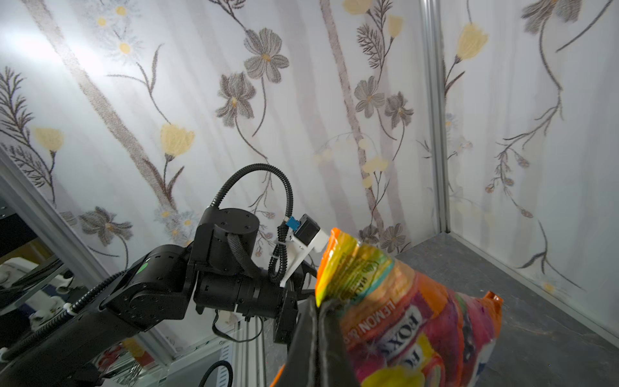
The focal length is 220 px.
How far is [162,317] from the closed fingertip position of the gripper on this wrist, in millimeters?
266

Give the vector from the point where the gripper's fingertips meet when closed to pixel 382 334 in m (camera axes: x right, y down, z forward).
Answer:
(0.029, 0.010, 0.001)

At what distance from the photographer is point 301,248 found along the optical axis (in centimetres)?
30.6

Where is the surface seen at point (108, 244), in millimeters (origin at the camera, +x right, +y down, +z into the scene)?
(-531, 139, 555)

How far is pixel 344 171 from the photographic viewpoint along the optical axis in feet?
2.23

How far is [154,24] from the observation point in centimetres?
45.1

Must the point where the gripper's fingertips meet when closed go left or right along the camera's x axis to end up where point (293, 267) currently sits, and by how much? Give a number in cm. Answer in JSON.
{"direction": "left", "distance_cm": 3.3}

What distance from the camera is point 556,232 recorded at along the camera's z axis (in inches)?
19.80

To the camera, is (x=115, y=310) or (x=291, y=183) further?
(x=291, y=183)

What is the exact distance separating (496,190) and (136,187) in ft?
3.09

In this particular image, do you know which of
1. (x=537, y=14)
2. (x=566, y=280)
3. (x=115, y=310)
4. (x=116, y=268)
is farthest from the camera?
(x=116, y=268)

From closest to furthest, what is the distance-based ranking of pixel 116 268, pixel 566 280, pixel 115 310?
pixel 115 310, pixel 566 280, pixel 116 268

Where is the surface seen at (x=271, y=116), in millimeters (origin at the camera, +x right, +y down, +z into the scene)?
(-121, -168, 570)

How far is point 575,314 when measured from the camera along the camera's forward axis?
0.49 meters

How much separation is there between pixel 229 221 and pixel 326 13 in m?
0.52

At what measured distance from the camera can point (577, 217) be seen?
460 millimetres

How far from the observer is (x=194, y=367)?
63.9 centimetres

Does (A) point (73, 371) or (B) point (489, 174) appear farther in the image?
(B) point (489, 174)

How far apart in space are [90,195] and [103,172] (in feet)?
0.21

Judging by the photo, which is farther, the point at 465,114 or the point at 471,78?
the point at 465,114

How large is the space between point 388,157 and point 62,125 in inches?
31.59

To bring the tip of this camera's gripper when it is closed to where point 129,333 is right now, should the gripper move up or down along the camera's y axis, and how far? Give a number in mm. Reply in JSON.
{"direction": "down", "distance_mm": 114}

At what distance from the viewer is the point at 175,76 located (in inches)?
19.18

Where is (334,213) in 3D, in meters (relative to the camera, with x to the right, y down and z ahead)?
(0.054, 0.084, 0.714)

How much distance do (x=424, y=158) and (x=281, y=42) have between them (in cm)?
55.0

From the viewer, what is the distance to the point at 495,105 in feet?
1.75

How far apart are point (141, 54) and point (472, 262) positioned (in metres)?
0.99
